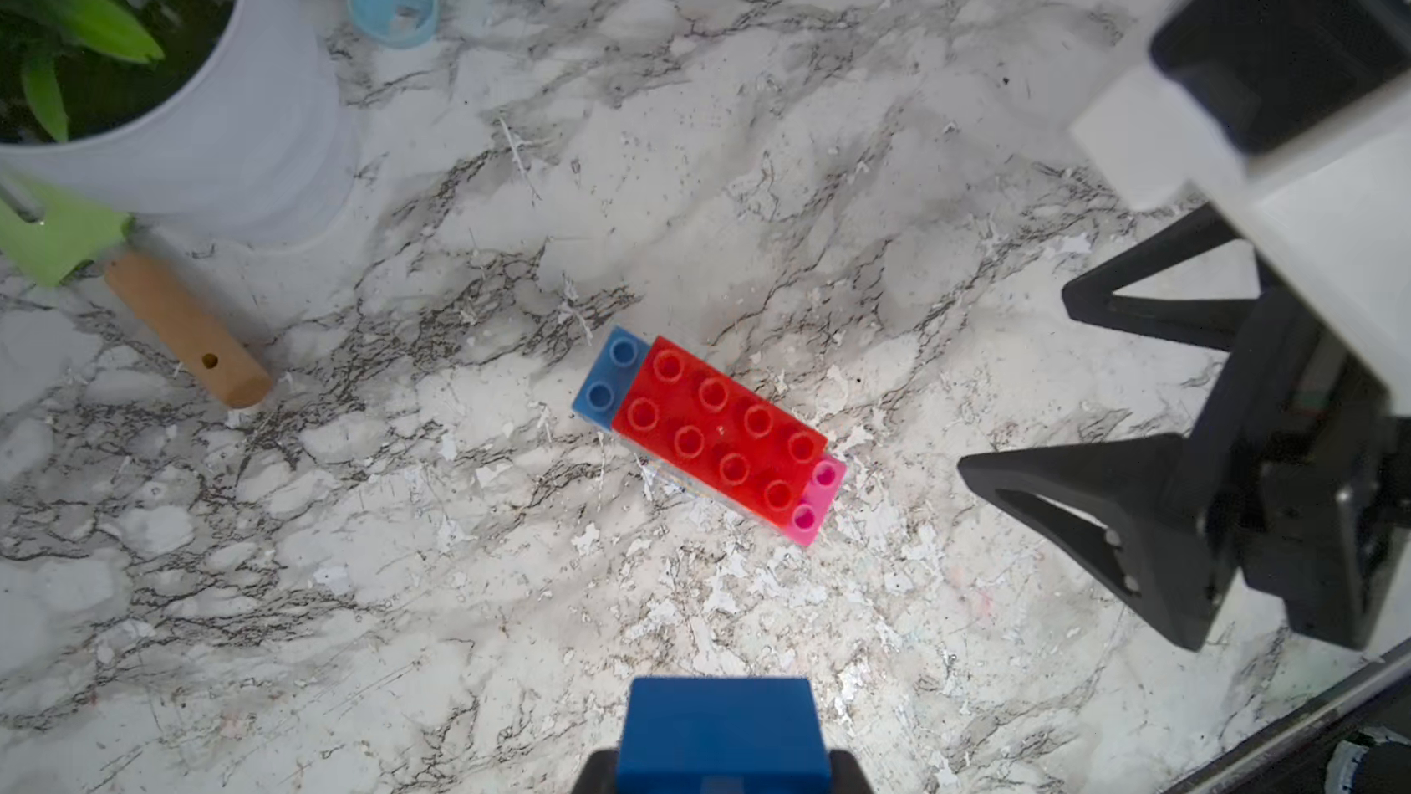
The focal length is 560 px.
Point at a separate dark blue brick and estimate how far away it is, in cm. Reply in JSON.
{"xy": [613, 371], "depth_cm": 18.8}
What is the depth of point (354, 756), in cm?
28.3
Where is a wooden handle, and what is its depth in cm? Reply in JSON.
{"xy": [201, 343], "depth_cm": 25.7}
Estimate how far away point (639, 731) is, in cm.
7.8
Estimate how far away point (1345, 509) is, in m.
0.12
